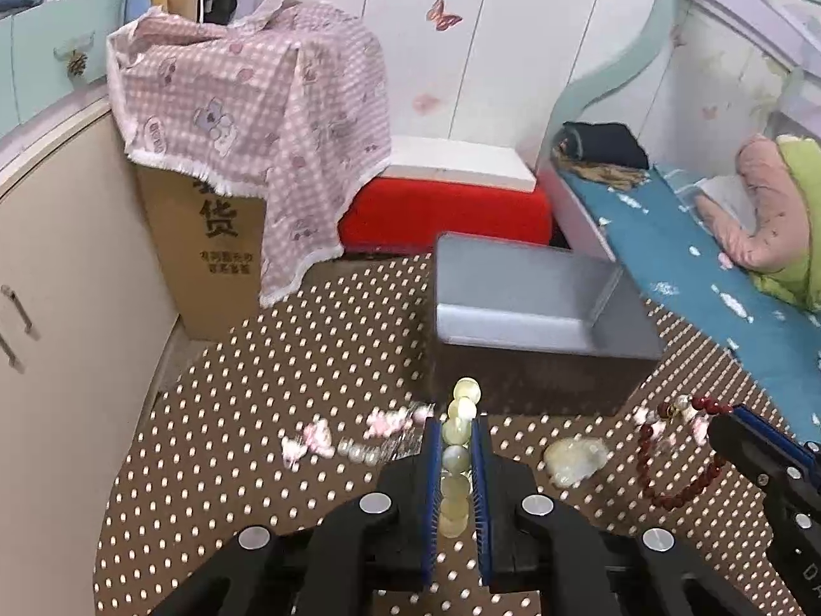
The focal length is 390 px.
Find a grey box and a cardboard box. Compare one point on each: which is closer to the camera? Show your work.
Grey box: pixel (554, 332), depth: about 31.1 cm
Cardboard box: pixel (208, 238), depth: about 80.5 cm
Compare the depths: 31.1 < 80.5
Closer: grey box
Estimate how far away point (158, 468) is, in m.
0.175
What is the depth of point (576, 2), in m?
1.020
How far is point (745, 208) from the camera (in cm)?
114.5
